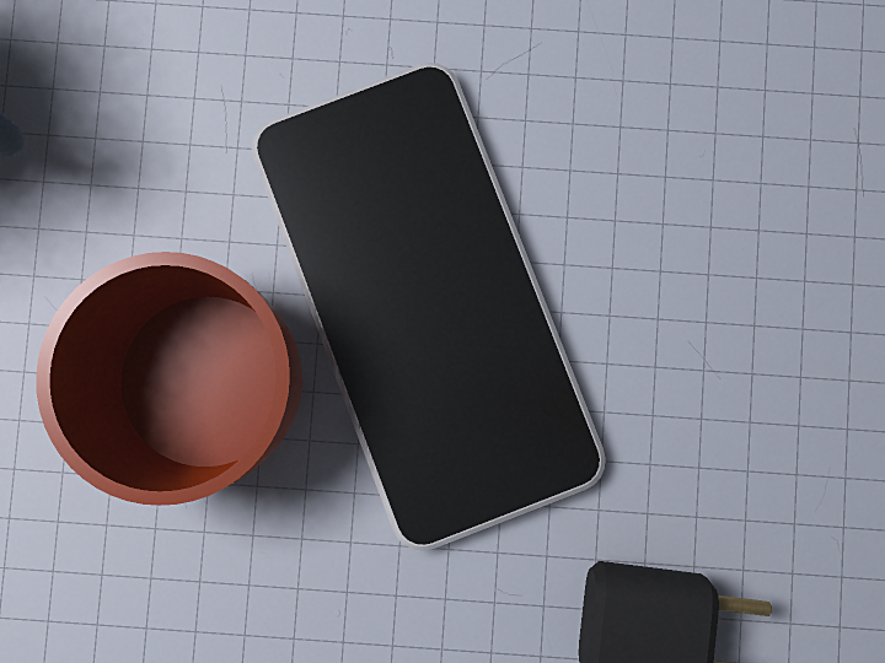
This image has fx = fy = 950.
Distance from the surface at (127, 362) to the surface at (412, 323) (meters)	0.09
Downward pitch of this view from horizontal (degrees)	86
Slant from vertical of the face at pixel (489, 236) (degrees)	90
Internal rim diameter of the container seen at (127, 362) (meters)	0.06
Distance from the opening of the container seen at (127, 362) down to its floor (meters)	0.05
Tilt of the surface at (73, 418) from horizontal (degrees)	88
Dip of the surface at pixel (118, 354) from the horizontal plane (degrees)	83
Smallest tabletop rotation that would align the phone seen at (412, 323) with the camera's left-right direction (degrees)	69
